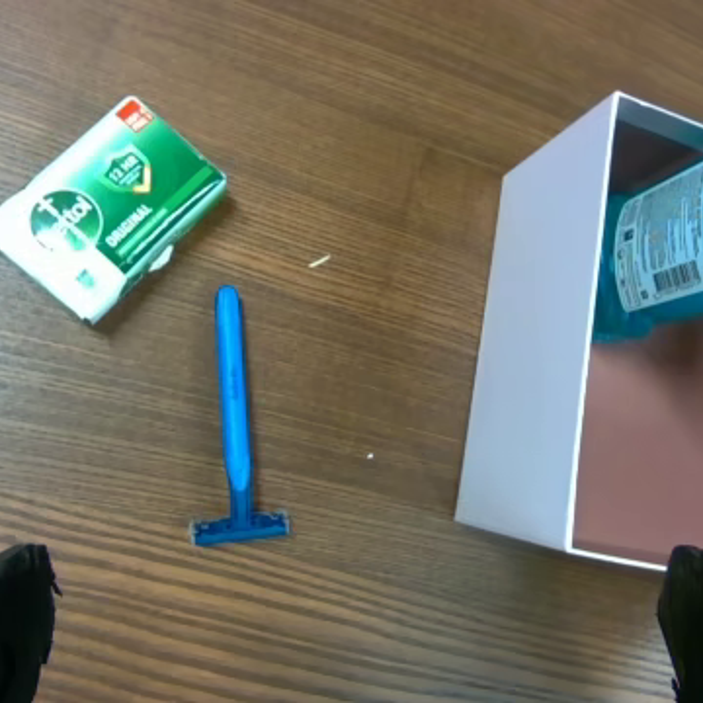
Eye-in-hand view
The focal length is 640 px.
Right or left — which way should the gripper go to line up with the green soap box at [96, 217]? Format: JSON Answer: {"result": "left"}
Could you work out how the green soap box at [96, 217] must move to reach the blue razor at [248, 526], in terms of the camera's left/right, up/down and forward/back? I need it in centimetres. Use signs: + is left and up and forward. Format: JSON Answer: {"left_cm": -5.9, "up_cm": -13.1, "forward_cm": 1.9}
